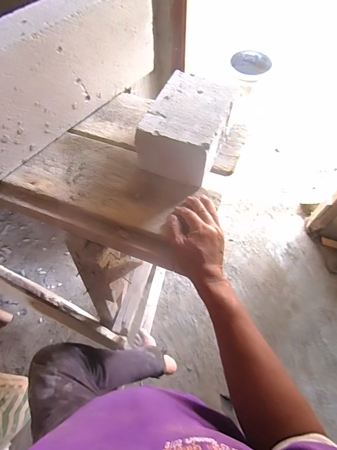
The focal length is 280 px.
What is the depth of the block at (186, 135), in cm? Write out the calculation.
Edges: (201, 76), (167, 179)
Physical span ~ 20.6 cm
Span in pixels = sqrt((201 - 167)**2 + (179 - 76)**2) = 108 px
Distance = focal length * physical span / span in pixels = 280 * 20.6 / 108 = 53.4 cm
